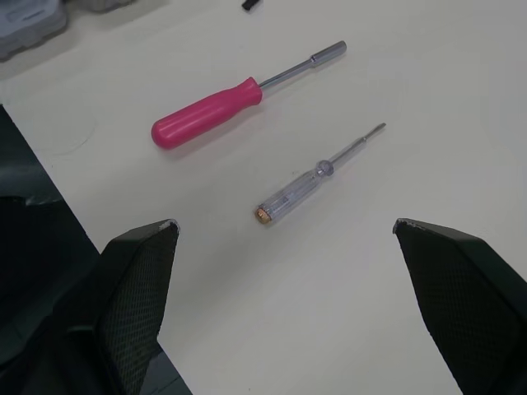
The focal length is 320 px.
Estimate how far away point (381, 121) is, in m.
0.285
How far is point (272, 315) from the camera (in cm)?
23.5
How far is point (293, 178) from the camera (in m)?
0.262
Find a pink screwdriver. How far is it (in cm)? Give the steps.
Pixel: (194, 119)
Endpoints: (244, 82), (256, 104)
Span in pixels = √((256 - 244)² + (104 - 82)²) = 25 px
Physical span ≈ 2.0 cm
Depth = focal length · physical span / span in pixels = 320 · 2.0 / 25 = 25.6 cm
